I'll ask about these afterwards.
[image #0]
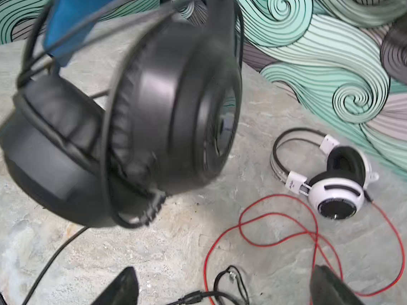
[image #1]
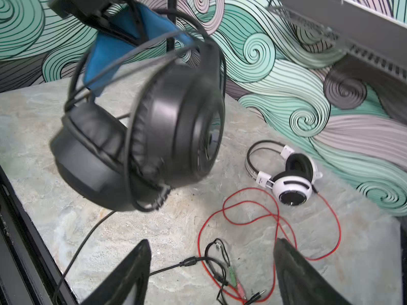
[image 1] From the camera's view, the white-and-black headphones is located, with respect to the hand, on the right.
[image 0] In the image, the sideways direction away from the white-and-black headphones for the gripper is left.
